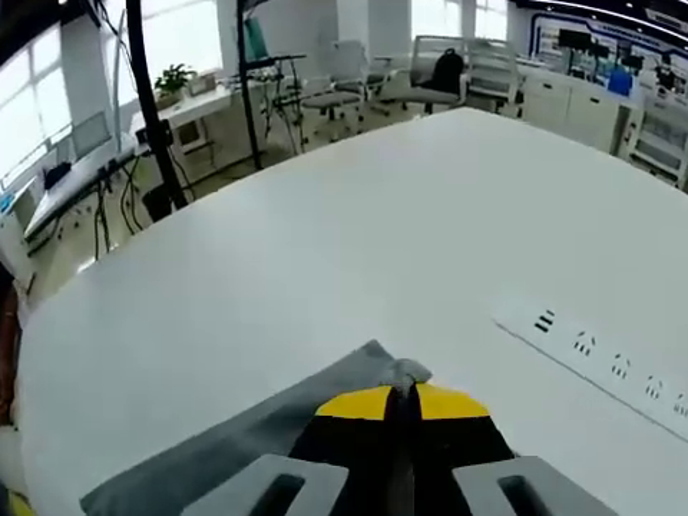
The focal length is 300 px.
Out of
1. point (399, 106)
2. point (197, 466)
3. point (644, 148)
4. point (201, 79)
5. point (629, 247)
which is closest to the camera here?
point (197, 466)

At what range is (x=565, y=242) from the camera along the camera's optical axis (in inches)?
11.16

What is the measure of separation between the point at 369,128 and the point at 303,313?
287.1 cm

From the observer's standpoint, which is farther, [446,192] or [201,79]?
[201,79]

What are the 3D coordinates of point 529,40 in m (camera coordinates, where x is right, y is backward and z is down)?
(3.934, -4.535, -4.965)

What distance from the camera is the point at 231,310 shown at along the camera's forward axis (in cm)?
27.7

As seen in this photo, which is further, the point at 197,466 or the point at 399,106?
the point at 399,106

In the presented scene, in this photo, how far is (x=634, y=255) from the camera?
245 mm

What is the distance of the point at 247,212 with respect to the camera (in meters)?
0.410

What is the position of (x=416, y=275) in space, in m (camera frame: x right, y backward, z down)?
(0.068, -0.281, 0.017)

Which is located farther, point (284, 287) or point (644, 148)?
point (644, 148)

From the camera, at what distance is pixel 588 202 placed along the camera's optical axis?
338 mm

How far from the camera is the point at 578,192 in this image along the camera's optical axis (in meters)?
0.362

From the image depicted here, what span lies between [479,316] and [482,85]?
250.4 centimetres

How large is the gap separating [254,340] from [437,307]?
0.161 metres

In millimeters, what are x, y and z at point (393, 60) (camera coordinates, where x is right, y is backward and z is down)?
(466, -2812, -2182)

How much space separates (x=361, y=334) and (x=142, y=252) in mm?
349

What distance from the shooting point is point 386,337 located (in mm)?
234

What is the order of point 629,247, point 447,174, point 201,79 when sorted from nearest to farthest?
1. point 629,247
2. point 447,174
3. point 201,79

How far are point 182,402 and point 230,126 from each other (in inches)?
102.94

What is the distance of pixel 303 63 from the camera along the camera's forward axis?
3.850m

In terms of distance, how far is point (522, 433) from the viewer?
0.153 metres

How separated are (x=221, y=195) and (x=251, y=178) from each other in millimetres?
64
